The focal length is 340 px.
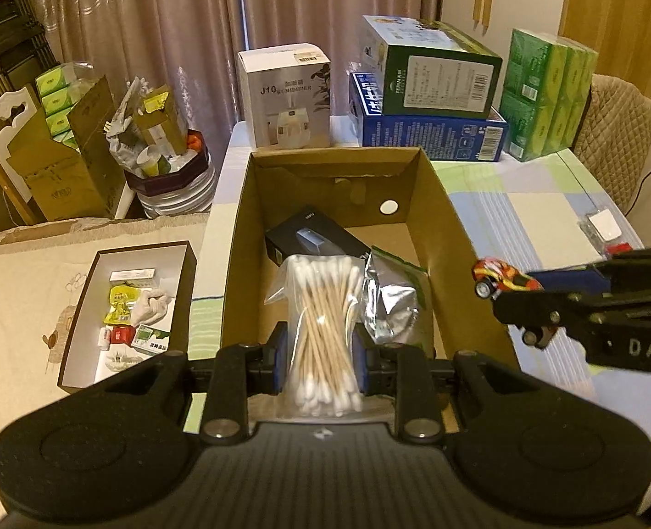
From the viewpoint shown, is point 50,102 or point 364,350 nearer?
point 364,350

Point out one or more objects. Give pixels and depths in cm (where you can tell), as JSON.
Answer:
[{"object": "cardboard box", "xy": [463, 250], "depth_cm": 30.2}, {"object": "brownish patterned curtain", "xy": [158, 25], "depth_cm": 108.8}, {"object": "wooden door", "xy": [616, 16]}]

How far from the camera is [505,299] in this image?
166 millimetres

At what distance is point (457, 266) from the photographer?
12.54 inches

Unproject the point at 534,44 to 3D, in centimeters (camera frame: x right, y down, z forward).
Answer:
(37.7, -38.7, 43.1)

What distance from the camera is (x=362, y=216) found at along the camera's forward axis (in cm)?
46.3

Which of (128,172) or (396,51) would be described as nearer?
(396,51)

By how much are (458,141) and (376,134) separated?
0.511 ft

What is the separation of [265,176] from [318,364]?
1.040 feet

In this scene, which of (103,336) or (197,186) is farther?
(197,186)

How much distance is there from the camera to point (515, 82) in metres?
0.514

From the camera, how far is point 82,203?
0.884 metres

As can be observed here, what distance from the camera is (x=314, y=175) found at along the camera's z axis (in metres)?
0.408

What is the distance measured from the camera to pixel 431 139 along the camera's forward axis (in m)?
0.554

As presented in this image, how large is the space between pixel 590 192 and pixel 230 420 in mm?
772

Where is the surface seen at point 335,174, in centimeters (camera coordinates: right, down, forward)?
(1.2, -10.9, 40.7)

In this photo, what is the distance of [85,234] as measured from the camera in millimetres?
857

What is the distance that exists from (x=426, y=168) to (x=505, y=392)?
1.125ft
